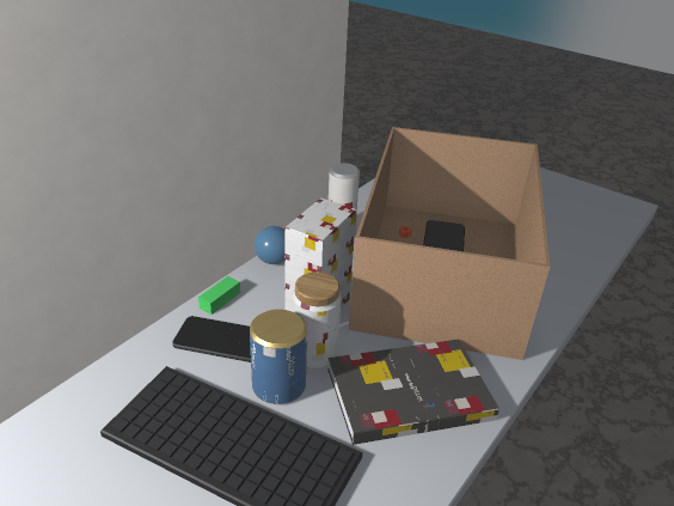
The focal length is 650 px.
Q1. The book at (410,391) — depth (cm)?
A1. 86.6 cm

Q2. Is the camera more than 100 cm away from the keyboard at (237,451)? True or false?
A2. False

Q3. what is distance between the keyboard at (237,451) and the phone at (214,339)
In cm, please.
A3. 21.4 cm

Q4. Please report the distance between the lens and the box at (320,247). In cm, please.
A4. 89.2 cm

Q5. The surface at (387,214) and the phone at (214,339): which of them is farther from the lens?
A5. The surface at (387,214)

